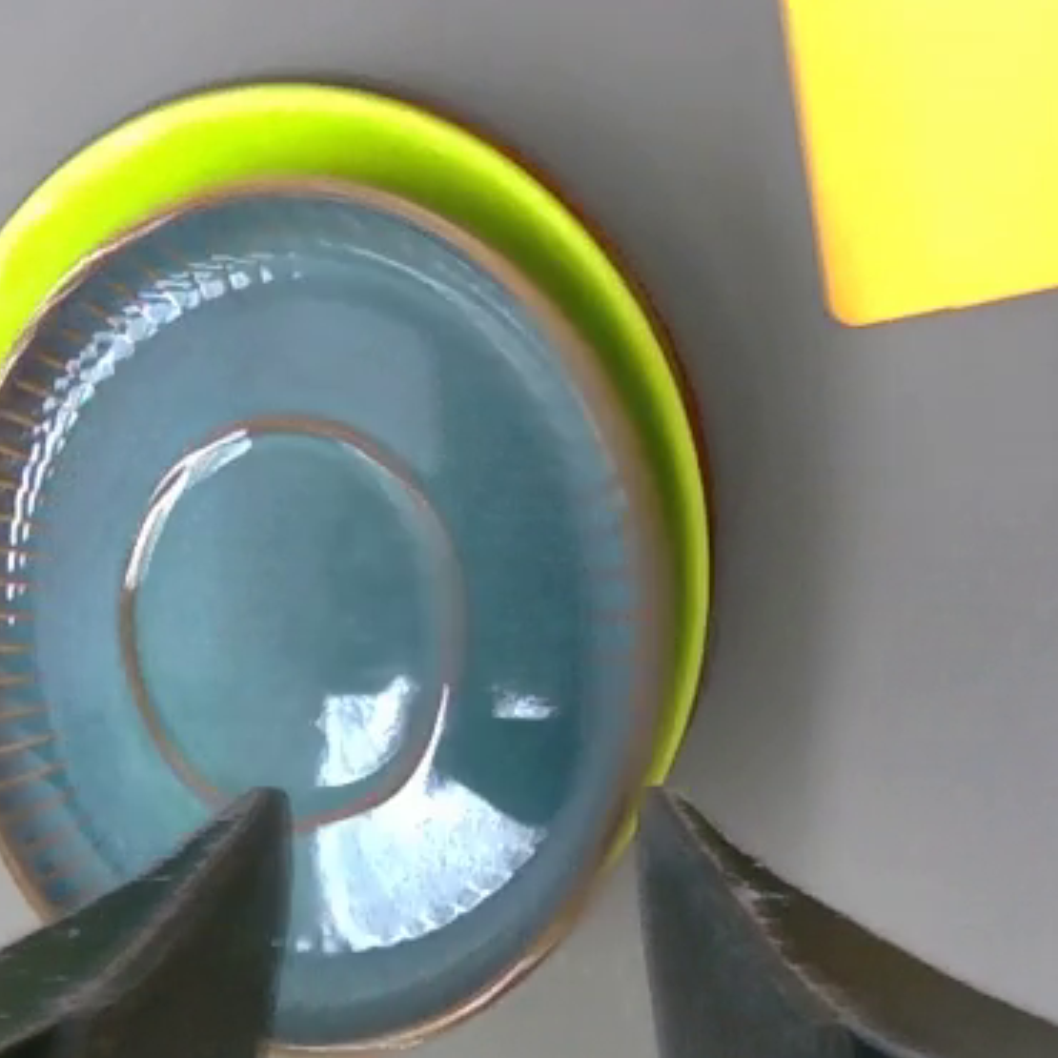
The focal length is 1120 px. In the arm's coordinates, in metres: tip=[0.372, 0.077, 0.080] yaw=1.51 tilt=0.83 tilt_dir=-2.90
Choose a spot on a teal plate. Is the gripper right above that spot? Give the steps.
Teal plate: pixel (293, 607)
Going straight down, the gripper lands at: (533, 764)
Offset right in the image ≈ -0.048 m
Offset up in the image ≈ 0.024 m
Image right, in the arm's axes = (cos(yaw), sin(yaw)) = (cos(1.51), sin(1.51)) = (0.061, 0.998)
Image up, in the arm's axes = (-sin(yaw), cos(yaw)) = (-0.998, 0.061)
Move = offset right · image right + offset up · image up = -0.048 · (0.061, 0.998) + 0.024 · (-0.998, 0.061) = (-0.027, -0.046) m
Goal = tip + move = (0.372, 0.077) + (-0.027, -0.046) = (0.345, 0.031) m
Length of the move = √((-0.027)² + (-0.046)²) = 0.053 m
Lined up (within 0.02 m)? 0.053 ≥ 0.02, so no
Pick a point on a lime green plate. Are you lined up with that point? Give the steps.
Lime green plate: pixel (321, 121)
Going straight down, the gripper lands at: (533, 764)
Offset right in the image ≈ -0.034 m
Offset up in the image ≈ 0.102 m
Image right, in the arm's axes = (cos(yaw), sin(yaw)) = (cos(1.51), sin(1.51)) = (0.061, 0.998)
Image up, in the arm's axes = (-sin(yaw), cos(yaw)) = (-0.998, 0.061)
Move = offset right · image right + offset up · image up = -0.034 · (0.061, 0.998) + 0.102 · (-0.998, 0.061) = (-0.104, -0.028) m
Goal = tip + move = (0.372, 0.077) + (-0.104, -0.028) = (0.268, 0.049) m
Length of the move = √((-0.104)² + (-0.028)²) = 0.108 m
Lined up (within 0.02 m)? 0.108 ≥ 0.02, so no
